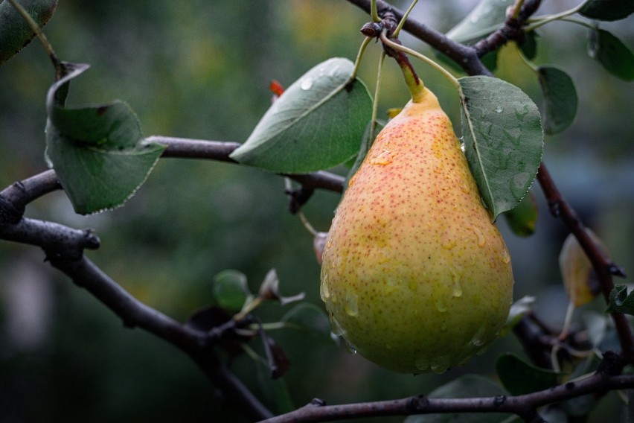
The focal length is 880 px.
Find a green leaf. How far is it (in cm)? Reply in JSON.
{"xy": [97, 149], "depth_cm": 30.7}
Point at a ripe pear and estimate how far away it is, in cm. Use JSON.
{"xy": [416, 250], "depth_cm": 30.4}
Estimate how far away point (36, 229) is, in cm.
38.0
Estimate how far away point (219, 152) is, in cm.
40.4
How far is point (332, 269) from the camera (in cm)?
32.0
